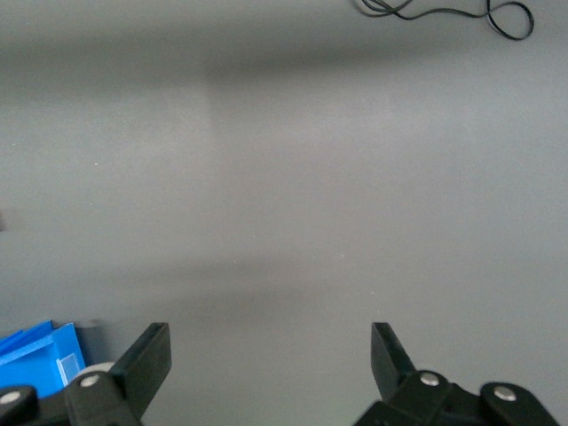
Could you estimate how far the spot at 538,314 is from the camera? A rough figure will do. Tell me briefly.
Estimated at 612 mm.

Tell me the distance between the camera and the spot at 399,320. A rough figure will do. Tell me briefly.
620 mm.

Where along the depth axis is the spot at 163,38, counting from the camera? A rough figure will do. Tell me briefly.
564 mm.

